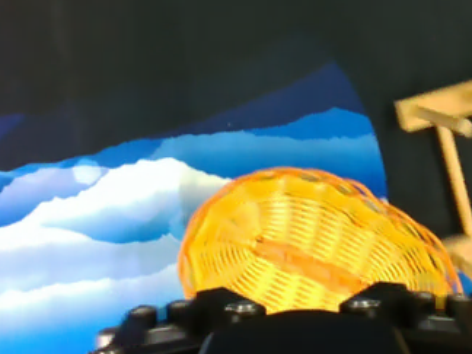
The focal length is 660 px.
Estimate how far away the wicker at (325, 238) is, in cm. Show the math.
True size ≈ 18.2 cm
Edges: (183, 242), (434, 235)
Size in pixels = √((434 - 183)² + (242 - 235)²) = 251 px
Depth = focal length × true size / size in pixels = 660 × 18.2 / 251 = 47.9 cm
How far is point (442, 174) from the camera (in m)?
0.514
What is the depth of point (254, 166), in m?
0.493
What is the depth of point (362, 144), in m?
0.503
